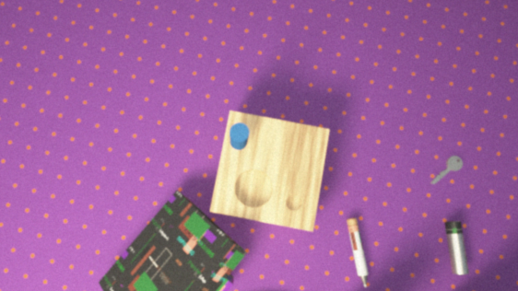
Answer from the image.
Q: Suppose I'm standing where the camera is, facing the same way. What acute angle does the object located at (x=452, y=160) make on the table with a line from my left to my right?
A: ~31°
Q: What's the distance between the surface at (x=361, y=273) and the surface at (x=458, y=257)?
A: ~122 mm
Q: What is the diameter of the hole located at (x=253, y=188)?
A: ~45 mm
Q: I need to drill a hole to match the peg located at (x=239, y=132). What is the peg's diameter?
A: ~21 mm
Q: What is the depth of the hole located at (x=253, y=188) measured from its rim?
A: ~11 mm
